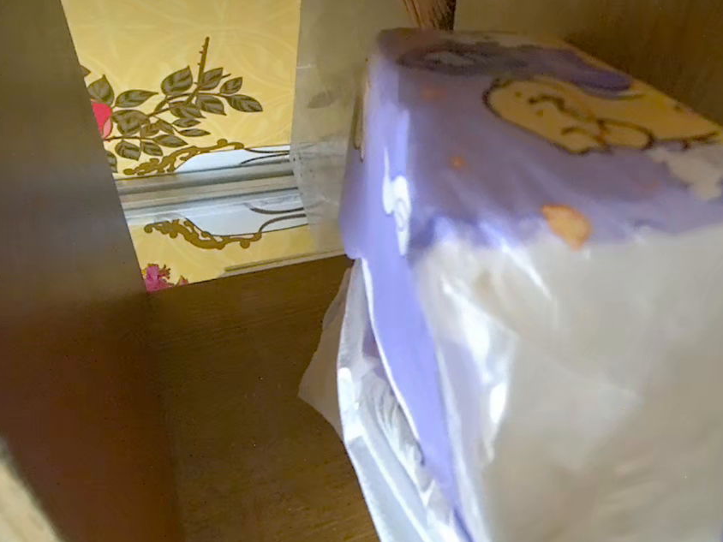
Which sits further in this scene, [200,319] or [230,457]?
[200,319]

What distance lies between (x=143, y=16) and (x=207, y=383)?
1.216 ft

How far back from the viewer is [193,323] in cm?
39.2

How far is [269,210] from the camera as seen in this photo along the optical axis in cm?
80.9

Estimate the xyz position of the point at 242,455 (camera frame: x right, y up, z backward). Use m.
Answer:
(-0.058, -0.092, -0.326)

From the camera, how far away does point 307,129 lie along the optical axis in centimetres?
63.9

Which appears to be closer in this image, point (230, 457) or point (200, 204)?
point (230, 457)

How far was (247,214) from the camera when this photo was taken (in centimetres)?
80.7

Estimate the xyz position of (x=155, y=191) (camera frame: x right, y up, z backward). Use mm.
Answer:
(-230, 86, -774)

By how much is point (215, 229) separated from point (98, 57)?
233mm

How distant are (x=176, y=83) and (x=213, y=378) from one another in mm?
389

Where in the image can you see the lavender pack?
(575, 360)

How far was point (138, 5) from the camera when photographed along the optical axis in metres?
0.58

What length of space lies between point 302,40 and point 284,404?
361 mm

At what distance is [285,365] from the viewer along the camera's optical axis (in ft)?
1.20

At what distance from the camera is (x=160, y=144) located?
0.72 meters

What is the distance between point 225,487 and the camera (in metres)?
0.31
